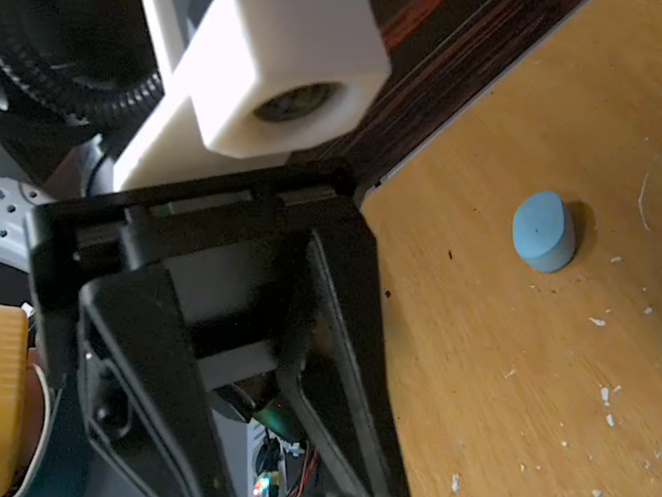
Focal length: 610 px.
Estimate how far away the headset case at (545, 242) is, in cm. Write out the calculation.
Real span ≈ 5.9 cm
Opposite edges: (536, 193), (552, 273)
Apparent span = sqrt((552 - 536)^2 + (273 - 193)^2) = 82 px
Distance = focal length * real span / apparent span = 610 * 5.9 / 82 = 43.9 cm
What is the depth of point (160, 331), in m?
0.152
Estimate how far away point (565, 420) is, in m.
0.369
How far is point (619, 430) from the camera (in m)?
0.343
